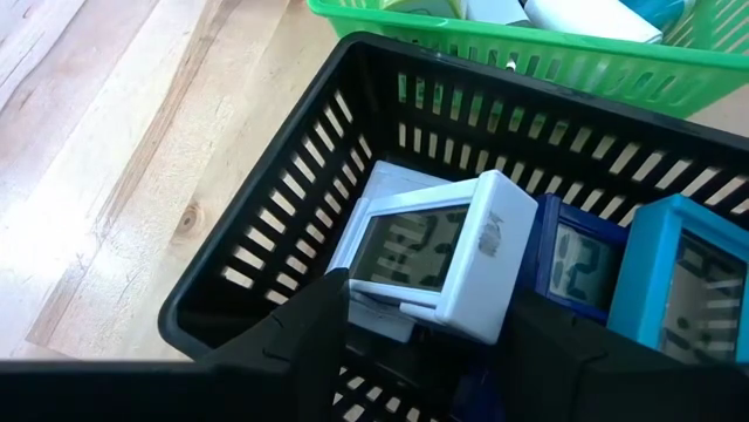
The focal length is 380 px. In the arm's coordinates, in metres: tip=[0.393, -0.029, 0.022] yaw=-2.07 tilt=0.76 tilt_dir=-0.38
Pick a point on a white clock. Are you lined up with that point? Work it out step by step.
White clock: at (439, 253)
Spot straight below the gripper: (412, 280)
Offset right in the picture ≈ 0.008 m
Offset up in the picture ≈ 0.001 m
Picture right, in the arm's axes = (cos(yaw), sin(yaw)) = (cos(-2.07), sin(-2.07)) = (-0.479, -0.878)
Picture up, in the arm's axes = (-sin(yaw), cos(yaw)) = (0.878, -0.479)
Move = offset right * picture right + offset up * picture up = 0.008 * (-0.479, -0.878) + 0.001 * (0.878, -0.479) = (-0.003, -0.008) m
Goal = tip + move = (0.393, -0.029) + (-0.003, -0.008) = (0.390, -0.037) m
Distance to move = sqrt((-0.003)^2 + (-0.008)^2) = 0.009 m
Lined up (within 0.02 m)? 0.009 < 0.02, so yes
